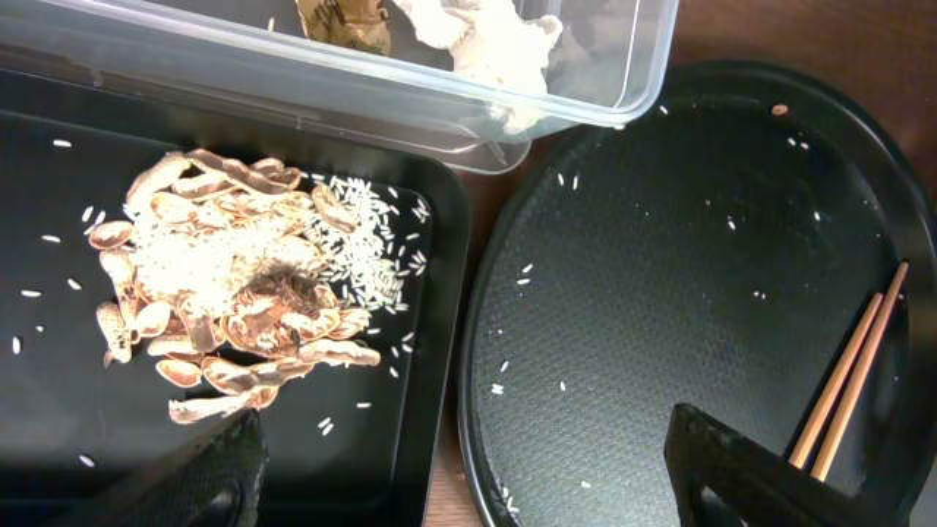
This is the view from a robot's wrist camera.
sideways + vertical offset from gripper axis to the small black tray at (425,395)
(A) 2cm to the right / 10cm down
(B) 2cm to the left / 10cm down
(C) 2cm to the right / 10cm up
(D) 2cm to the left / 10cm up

(B) 2cm to the left / 10cm down

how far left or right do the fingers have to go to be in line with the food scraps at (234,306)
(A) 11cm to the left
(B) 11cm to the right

(A) 11cm to the left

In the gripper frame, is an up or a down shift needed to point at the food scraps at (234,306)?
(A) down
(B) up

(A) down

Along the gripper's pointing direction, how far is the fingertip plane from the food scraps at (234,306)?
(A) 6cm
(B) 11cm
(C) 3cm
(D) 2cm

(B) 11cm

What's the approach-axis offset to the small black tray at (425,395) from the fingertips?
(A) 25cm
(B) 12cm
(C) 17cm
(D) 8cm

(B) 12cm

